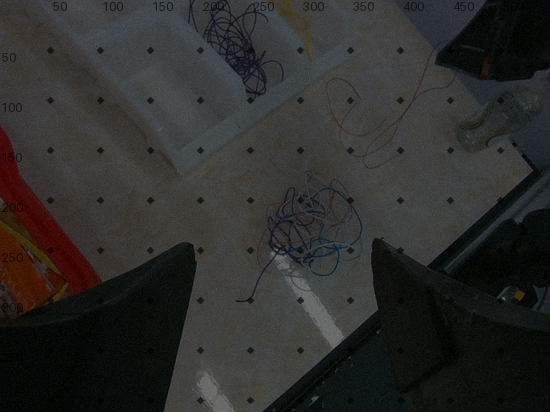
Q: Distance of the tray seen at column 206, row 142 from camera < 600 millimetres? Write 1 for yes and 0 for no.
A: 1
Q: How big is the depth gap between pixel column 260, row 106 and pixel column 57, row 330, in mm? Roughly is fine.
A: 408 millimetres
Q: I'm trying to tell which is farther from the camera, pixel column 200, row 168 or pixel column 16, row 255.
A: pixel column 200, row 168
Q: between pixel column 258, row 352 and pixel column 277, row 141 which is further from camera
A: pixel column 277, row 141
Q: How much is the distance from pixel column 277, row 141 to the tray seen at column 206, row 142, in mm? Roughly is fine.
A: 118 millimetres
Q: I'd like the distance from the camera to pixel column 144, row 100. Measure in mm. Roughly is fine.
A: 465 millimetres
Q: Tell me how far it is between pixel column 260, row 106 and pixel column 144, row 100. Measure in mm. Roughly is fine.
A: 162 millimetres
